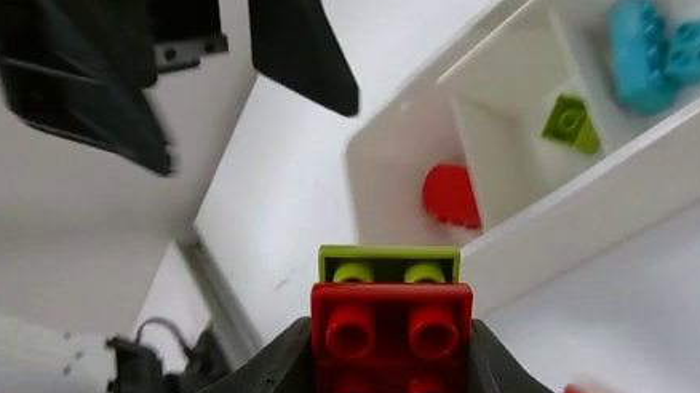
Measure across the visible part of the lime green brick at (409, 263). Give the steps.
True size ≈ 3.1 cm
Edge pixels: (320, 262), (459, 265)
Size in the image = sqrt((459 - 320)^2 + (265 - 262)^2) = 139 px
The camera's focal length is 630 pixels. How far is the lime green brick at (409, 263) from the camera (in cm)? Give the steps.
Depth = focal length * true size / size in the image = 630 * 3.1 / 139 = 14.1 cm
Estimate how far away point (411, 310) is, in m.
0.124
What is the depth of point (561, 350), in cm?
39.7
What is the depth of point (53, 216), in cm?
78.1
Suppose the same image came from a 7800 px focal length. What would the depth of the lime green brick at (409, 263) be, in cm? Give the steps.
Depth = focal length * true size / size in the image = 7800 * 3.1 / 139 = 174.0 cm
